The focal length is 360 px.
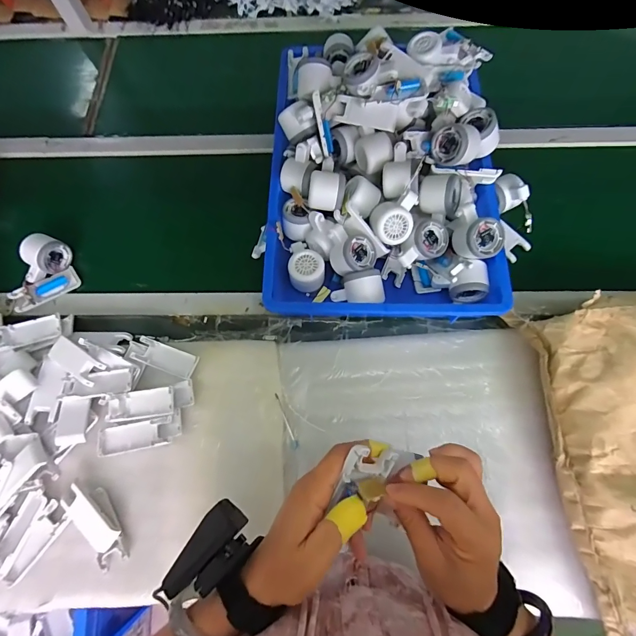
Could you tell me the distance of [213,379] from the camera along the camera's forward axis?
560 mm

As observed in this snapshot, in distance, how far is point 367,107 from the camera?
55.5 centimetres

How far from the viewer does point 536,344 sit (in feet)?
1.711

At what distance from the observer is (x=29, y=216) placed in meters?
0.702

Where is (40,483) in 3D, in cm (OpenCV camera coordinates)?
(-37.8, 22.6, 49.5)

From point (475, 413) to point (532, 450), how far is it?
0.273ft

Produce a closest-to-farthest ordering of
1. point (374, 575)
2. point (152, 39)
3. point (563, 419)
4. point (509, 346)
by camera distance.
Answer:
point (374, 575) < point (563, 419) < point (509, 346) < point (152, 39)

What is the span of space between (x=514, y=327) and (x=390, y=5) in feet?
2.644

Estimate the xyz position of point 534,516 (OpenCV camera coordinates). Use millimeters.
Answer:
(293, 268, 490)

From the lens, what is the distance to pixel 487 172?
0.557 meters

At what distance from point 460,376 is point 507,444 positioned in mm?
111

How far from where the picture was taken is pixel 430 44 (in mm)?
603

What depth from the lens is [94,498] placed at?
1.655ft

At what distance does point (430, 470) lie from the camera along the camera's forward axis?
0.277 metres

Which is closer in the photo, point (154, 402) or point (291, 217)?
point (154, 402)

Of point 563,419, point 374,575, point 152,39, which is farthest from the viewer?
point 152,39

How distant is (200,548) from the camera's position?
0.280m

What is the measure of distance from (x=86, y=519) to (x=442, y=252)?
63.9 cm

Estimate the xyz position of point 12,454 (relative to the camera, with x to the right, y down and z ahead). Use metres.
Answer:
(-0.426, 0.191, 0.505)

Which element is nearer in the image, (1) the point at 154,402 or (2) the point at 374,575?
(2) the point at 374,575

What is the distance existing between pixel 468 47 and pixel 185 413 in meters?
0.790

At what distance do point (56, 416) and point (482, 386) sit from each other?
2.059ft
